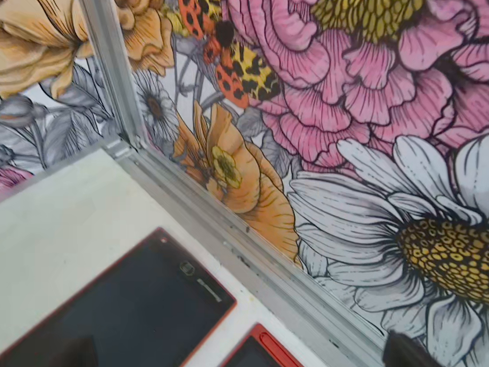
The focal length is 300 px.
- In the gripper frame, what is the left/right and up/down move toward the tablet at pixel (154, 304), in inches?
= left 4.1, down 7.7
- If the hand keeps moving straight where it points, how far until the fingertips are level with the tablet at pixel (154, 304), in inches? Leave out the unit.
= 7.5
